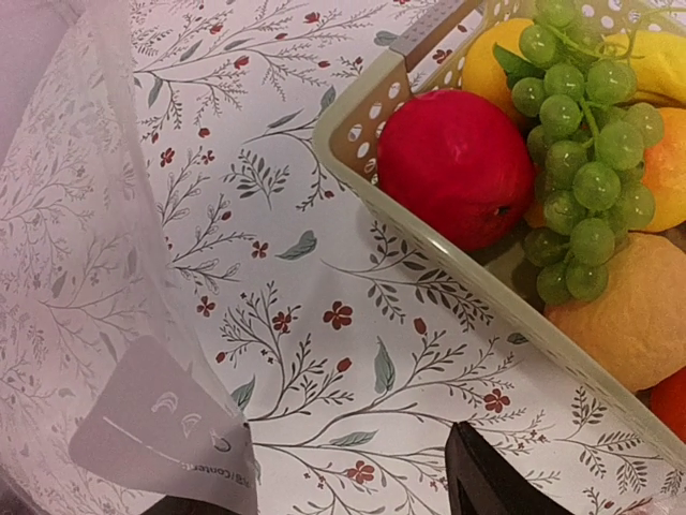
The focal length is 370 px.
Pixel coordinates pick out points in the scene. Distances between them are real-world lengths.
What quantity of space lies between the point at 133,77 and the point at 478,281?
1.304 ft

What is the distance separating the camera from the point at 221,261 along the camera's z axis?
240 millimetres

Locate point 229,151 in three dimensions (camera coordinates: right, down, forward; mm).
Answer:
(-87, -78, 260)

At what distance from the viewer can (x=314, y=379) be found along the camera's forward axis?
0.208 meters

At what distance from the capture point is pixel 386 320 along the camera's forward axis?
20.7 cm

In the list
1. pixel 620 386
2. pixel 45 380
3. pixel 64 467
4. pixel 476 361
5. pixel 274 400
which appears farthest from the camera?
pixel 45 380

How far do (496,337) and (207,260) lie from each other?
19.3 cm

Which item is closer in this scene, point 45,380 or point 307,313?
point 307,313

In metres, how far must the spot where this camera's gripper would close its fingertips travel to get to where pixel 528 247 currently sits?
0.114

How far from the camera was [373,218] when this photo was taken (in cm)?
22.3

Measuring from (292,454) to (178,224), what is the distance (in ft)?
0.594

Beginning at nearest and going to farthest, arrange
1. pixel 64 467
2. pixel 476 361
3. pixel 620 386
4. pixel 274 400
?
1. pixel 620 386
2. pixel 476 361
3. pixel 274 400
4. pixel 64 467

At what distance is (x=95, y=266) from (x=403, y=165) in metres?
0.274

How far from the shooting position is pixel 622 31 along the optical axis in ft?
0.512

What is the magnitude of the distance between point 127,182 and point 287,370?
0.720 feet

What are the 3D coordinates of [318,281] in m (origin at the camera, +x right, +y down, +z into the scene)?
(-0.016, 0.016, 0.221)

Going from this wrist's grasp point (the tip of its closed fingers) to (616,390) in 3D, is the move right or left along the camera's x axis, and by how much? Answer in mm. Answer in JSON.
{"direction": "right", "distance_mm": 96}

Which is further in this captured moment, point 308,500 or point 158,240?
point 158,240

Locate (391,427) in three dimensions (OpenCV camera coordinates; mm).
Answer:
(27, 98, 192)

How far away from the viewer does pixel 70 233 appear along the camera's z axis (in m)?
0.290

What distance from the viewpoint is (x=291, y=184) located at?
241 millimetres

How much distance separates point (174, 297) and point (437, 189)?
197mm

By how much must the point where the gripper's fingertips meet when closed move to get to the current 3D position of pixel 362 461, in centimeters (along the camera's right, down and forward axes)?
(0.9, 6.8, 9.7)

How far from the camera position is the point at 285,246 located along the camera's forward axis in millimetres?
232

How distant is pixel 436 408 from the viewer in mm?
189

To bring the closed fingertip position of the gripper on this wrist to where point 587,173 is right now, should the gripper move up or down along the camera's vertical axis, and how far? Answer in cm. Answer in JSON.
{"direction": "up", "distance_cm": 8.2}

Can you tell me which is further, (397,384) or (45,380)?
(45,380)
